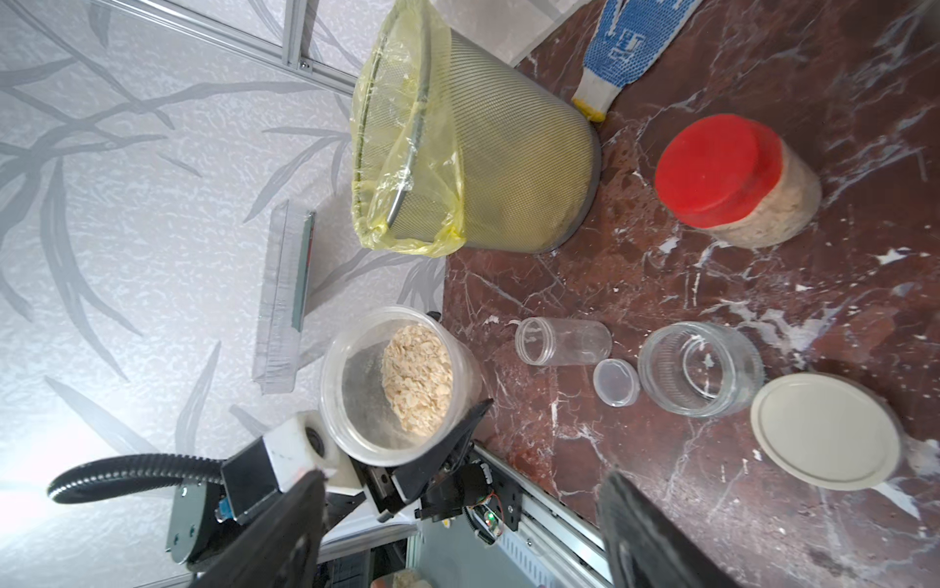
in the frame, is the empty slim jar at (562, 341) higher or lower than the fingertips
higher
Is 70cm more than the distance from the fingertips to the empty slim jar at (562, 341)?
yep
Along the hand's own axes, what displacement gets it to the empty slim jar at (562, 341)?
right by 11.7cm, down by 12.5cm, forward by 25.7cm
